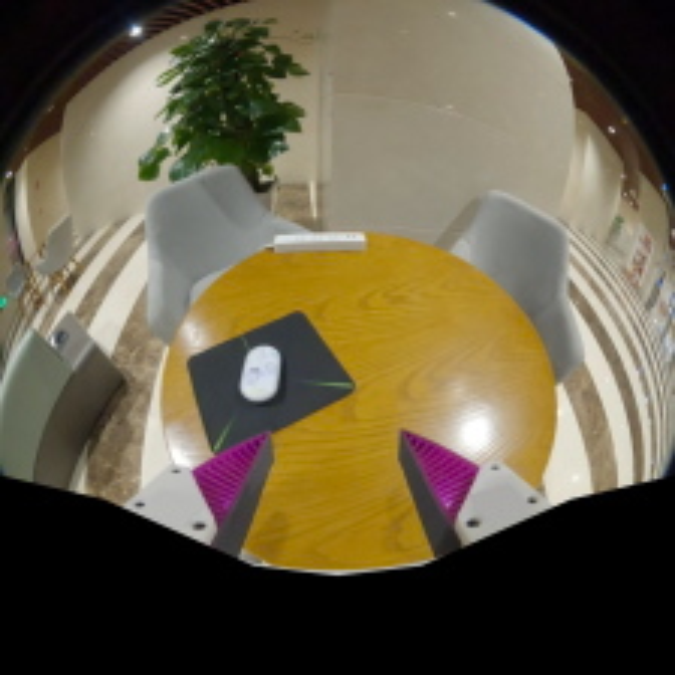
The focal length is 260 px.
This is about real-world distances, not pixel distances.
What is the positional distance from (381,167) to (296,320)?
32.15 inches

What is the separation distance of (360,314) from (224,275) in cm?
34.8

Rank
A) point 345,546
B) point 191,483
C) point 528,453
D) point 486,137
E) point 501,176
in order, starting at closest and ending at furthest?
point 191,483
point 345,546
point 528,453
point 486,137
point 501,176

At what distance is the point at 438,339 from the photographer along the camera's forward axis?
0.49m

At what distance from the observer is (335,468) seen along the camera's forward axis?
334 mm

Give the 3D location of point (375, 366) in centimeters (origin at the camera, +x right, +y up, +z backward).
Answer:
(6.3, -5.0, -44.5)

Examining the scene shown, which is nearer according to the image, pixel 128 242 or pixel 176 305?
pixel 176 305

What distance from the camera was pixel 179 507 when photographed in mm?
66

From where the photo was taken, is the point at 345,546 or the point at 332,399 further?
the point at 332,399

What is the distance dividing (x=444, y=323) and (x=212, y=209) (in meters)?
1.07

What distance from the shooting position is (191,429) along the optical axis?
352 millimetres

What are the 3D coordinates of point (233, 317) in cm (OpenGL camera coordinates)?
(-21.1, 3.8, -50.5)

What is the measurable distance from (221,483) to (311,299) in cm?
47.0

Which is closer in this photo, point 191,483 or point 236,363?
point 191,483

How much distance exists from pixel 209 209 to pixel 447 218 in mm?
1119

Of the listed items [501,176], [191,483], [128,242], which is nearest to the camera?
[191,483]

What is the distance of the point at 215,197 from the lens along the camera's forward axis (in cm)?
97.4

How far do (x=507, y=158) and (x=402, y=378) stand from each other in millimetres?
1249

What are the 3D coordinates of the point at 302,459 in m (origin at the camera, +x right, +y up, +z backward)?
(-0.049, -0.173, -0.341)

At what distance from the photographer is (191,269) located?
3.298ft

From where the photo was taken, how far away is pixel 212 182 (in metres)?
0.93

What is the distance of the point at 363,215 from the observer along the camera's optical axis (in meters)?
1.08

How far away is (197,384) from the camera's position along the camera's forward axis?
40.2 centimetres
